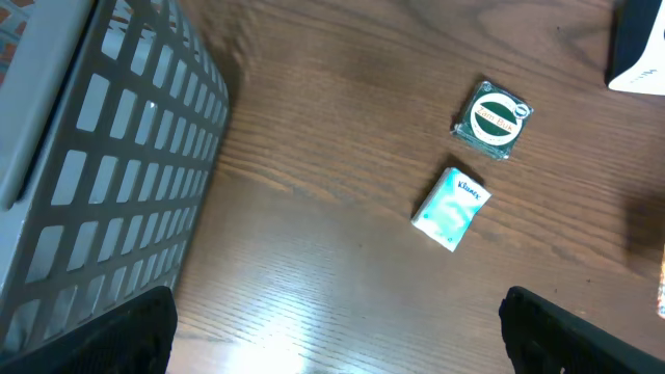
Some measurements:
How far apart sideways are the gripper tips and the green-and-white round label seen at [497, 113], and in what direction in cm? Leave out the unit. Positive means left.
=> -17.2
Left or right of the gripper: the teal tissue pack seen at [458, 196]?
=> right
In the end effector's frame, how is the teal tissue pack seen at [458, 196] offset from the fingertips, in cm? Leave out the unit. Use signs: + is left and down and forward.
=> -12.7, 8.9, 23.8
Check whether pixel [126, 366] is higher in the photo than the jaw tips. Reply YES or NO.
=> NO
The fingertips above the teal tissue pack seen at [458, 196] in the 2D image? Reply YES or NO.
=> NO
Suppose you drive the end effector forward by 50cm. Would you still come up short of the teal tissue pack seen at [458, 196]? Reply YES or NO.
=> NO
